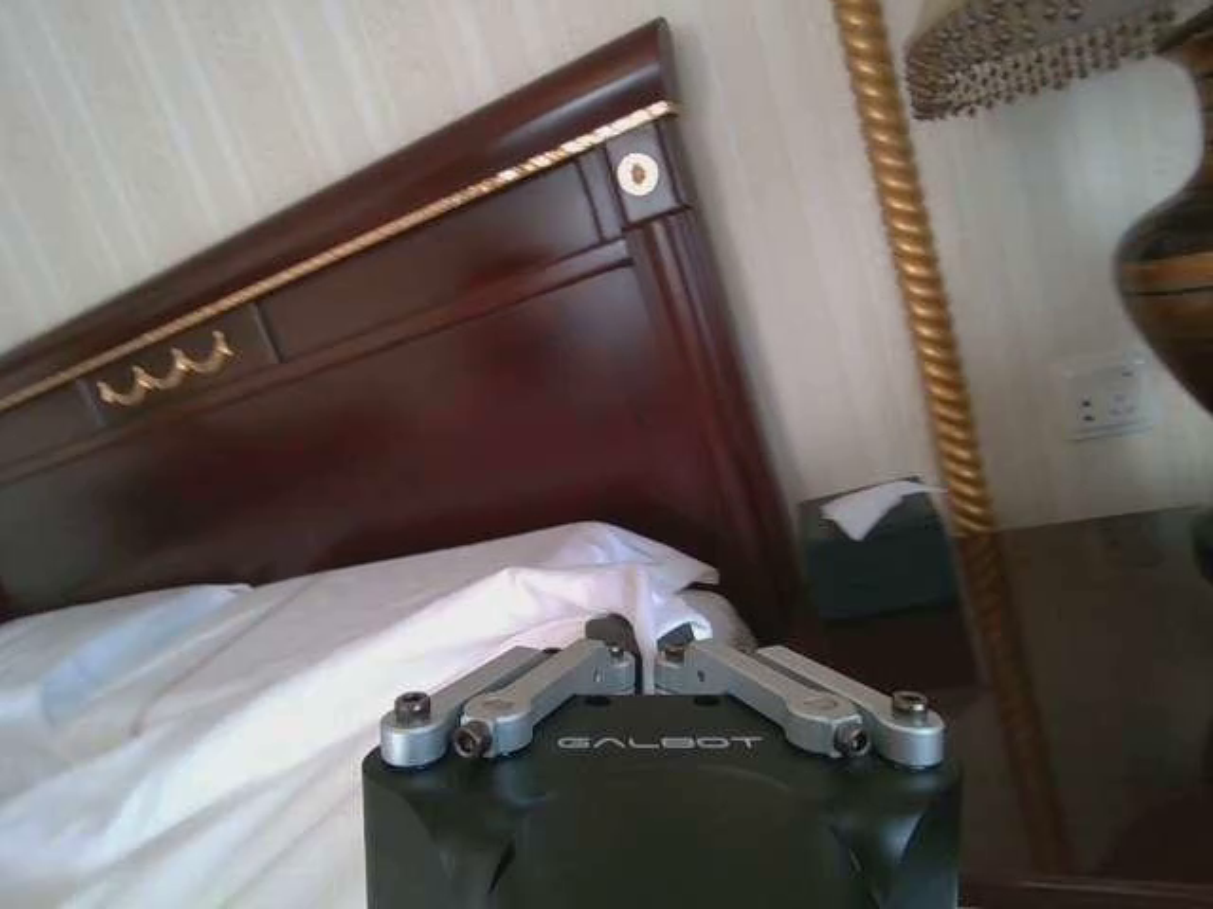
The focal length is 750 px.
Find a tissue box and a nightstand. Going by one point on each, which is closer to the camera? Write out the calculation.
Tissue box: pixel (872, 550), depth ≈ 67.8 cm
Nightstand: pixel (1081, 699), depth ≈ 55.7 cm
Compare the depths: 55.7 < 67.8
Answer: nightstand
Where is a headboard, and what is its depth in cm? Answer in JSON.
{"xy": [381, 377], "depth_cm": 106.8}
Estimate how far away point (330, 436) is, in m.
1.141
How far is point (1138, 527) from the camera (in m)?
0.744
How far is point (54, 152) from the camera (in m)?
1.238
